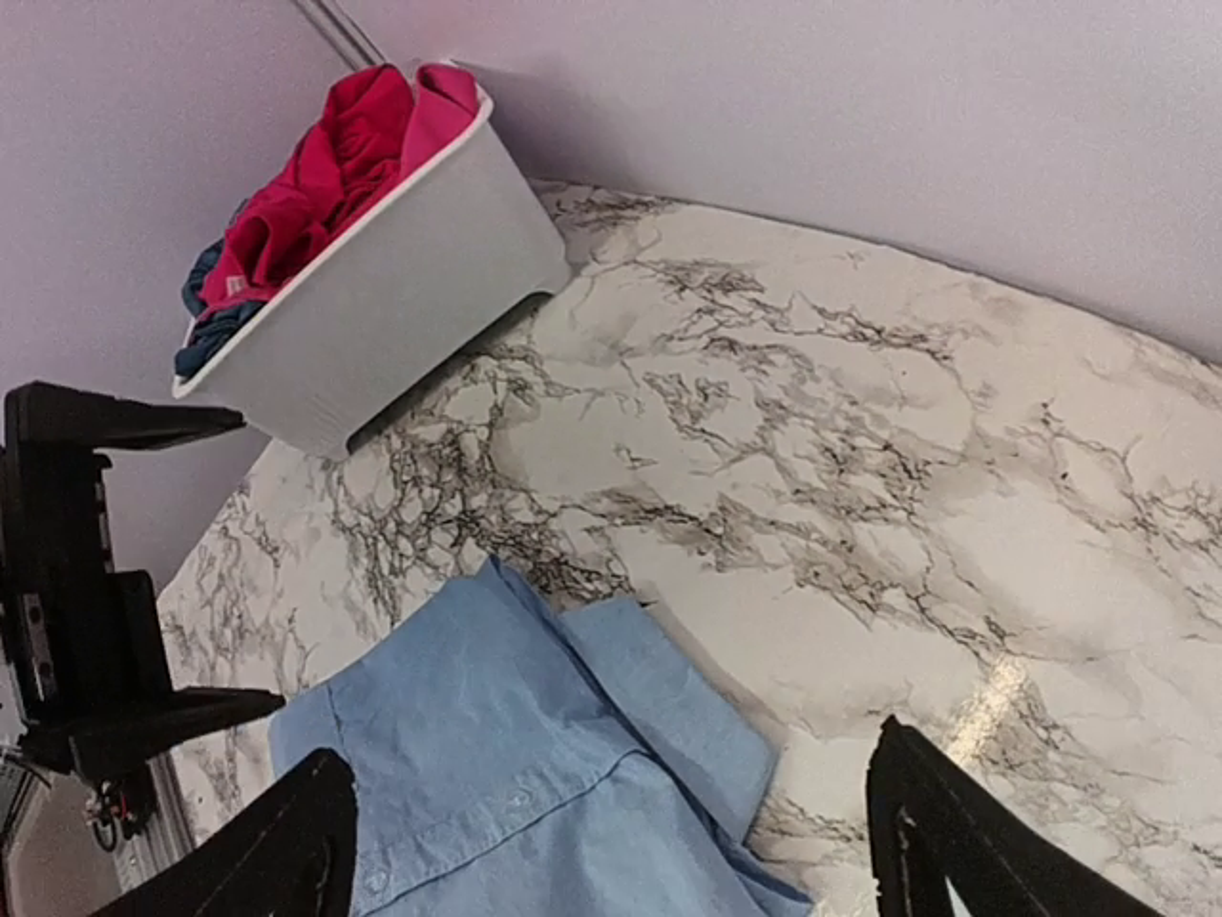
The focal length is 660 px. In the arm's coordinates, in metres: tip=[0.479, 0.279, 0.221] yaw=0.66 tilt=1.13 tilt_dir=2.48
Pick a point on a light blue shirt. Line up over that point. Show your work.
Light blue shirt: at (548, 765)
Spot straight below the gripper: (827, 817)
Gap right in the image ≈ -0.129 m
Gap up in the image ≈ 0.037 m
Image right, in the arm's axes = (cos(yaw), sin(yaw)) = (cos(0.66), sin(0.66)) = (0.790, 0.613)
Image up, in the arm's axes = (-sin(yaw), cos(yaw)) = (-0.613, 0.790)
Move = gap right * image right + gap up * image up = -0.129 * (0.790, 0.613) + 0.037 * (-0.613, 0.790) = (-0.125, -0.050) m
Goal = tip + move = (0.479, 0.279) + (-0.125, -0.050) = (0.354, 0.229) m
Length of the move = sqrt((-0.125)^2 + (-0.050)^2) = 0.135 m
Already lined up (within 0.02 m)? 0.135 >= 0.02, so no
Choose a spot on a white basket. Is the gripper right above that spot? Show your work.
White basket: at (461, 243)
Spot straight below the gripper: (827, 817)
Gap right in the image ≈ -0.172 m
Gap up in the image ≈ 0.387 m
Image right, in the arm's axes = (cos(yaw), sin(yaw)) = (cos(0.66), sin(0.66)) = (0.790, 0.613)
Image up, in the arm's axes = (-sin(yaw), cos(yaw)) = (-0.613, 0.790)
Move = gap right * image right + gap up * image up = -0.172 * (0.790, 0.613) + 0.387 * (-0.613, 0.790) = (-0.373, 0.200) m
Goal = tip + move = (0.479, 0.279) + (-0.373, 0.200) = (0.106, 0.479) m
Length of the move = sqrt((-0.373)^2 + 0.200^2) = 0.423 m
Lined up (within 0.02 m)? 0.423 >= 0.02, so no
